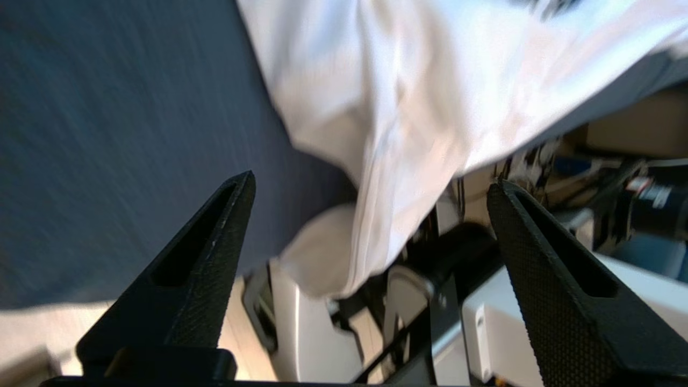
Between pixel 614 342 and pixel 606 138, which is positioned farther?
pixel 606 138

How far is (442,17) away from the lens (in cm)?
18.1

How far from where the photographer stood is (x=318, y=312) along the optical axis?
0.673m

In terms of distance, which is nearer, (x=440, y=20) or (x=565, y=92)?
(x=440, y=20)

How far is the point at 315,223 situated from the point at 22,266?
14.7 cm

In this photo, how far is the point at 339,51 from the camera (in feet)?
0.521

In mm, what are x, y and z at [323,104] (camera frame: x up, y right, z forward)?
(44, -10, 163)

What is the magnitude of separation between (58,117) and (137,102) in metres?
0.029

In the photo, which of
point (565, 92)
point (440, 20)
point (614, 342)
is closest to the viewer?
point (614, 342)

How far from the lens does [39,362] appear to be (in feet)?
2.147

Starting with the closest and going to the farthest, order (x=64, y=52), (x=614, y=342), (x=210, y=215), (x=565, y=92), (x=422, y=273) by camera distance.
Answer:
(x=614, y=342) → (x=210, y=215) → (x=64, y=52) → (x=565, y=92) → (x=422, y=273)

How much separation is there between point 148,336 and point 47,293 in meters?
0.150

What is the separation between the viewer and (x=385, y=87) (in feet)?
0.574

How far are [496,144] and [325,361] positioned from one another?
611mm

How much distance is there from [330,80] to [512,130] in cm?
18.7

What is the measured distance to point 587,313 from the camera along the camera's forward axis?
7.3cm

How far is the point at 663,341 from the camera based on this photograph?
0.221 feet

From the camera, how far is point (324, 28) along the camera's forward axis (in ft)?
0.510

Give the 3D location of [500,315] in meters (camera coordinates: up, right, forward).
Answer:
(-0.131, 0.175, 0.387)

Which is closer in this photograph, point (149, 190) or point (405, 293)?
point (149, 190)

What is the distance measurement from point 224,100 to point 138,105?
0.035 meters

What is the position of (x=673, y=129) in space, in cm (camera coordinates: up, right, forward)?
(23.0, 108.6, 113.4)

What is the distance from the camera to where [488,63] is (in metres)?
0.205
